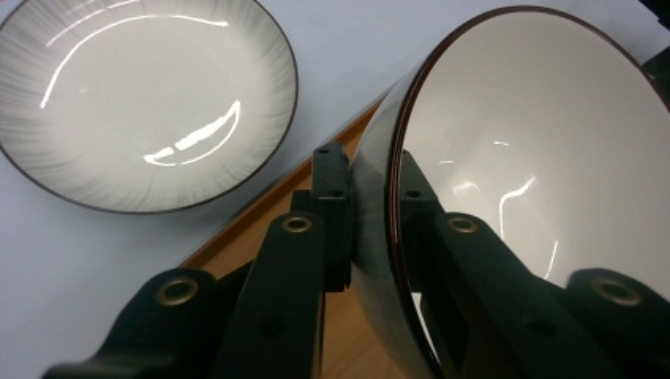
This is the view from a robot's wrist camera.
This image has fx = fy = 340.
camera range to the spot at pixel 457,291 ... 2.4 inches.
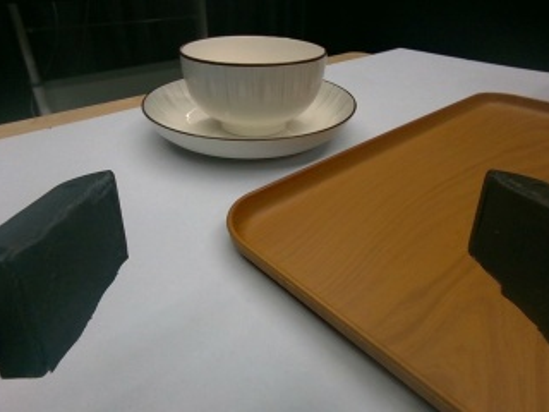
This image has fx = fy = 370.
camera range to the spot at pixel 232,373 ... 5.5 inches.
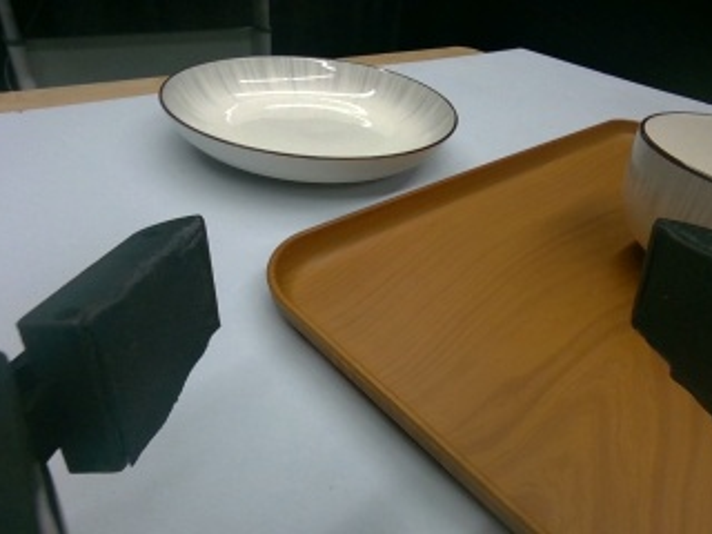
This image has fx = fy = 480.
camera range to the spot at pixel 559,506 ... 5.2 inches.
